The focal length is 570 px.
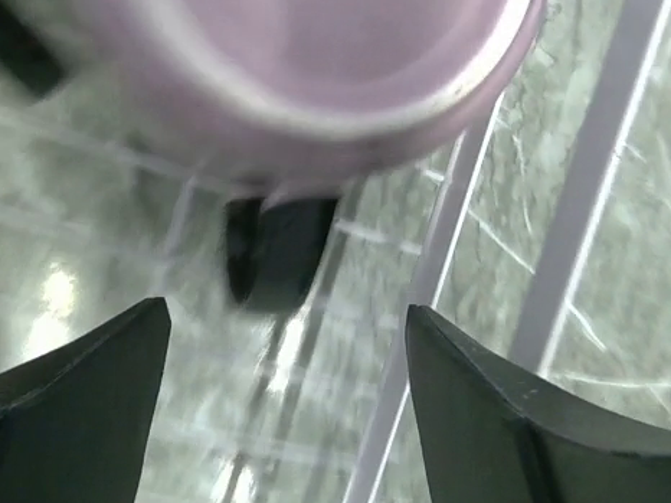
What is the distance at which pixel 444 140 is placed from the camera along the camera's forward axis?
0.101m

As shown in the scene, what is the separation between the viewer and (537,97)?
251mm

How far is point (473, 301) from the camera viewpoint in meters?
0.258

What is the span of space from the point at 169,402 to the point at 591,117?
7.02 inches

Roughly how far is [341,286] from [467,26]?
15.4 cm

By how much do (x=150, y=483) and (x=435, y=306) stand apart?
0.141 meters

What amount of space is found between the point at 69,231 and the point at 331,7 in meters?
0.151

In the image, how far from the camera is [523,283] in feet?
0.871

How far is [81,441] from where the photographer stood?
0.091 metres

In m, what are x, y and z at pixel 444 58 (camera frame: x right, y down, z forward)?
(0.018, -0.031, 0.092)

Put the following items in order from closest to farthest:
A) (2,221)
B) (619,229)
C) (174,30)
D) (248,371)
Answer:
(174,30), (2,221), (248,371), (619,229)

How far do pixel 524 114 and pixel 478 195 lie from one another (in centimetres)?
4.1

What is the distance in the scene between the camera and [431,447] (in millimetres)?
119

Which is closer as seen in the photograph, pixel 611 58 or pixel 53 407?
pixel 53 407

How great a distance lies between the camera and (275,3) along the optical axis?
82 mm

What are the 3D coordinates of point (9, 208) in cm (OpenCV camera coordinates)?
(-11.4, -1.5, 19.1)

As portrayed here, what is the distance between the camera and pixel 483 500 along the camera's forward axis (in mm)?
86

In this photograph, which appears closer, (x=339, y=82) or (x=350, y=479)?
(x=339, y=82)

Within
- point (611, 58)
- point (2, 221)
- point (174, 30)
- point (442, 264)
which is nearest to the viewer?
point (174, 30)

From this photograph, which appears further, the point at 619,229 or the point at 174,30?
the point at 619,229

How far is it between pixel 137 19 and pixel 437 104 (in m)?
0.047

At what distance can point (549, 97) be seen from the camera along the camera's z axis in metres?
0.253

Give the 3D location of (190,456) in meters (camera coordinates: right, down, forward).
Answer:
(-0.059, 0.084, 0.228)
